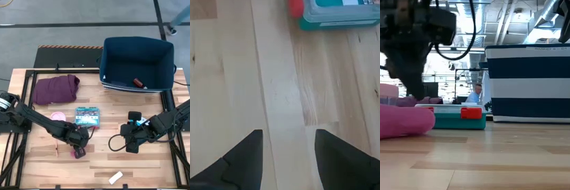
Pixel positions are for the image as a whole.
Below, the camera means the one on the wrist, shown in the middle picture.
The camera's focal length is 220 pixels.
Taking pixel (349, 153) as the reference, pixel (304, 42) is farther away by 8.2 inches.
Pixel (364, 47) has a depth from the camera of 12.0 inches.
Measured in 3D, the distance from pixel (247, 20) to pixel (372, 120) is 7.9 inches.
